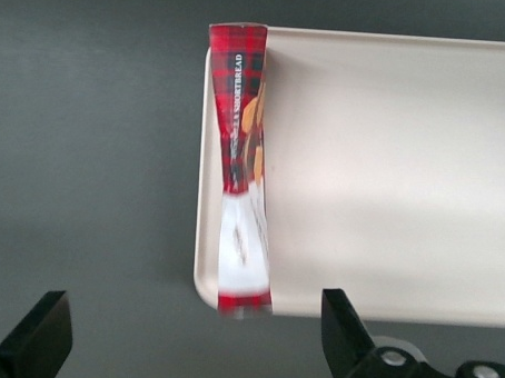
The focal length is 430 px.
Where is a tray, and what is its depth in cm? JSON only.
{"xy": [423, 155], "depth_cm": 41.2}
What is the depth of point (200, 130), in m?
0.414
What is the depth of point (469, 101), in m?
0.408
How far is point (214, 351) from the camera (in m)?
0.431
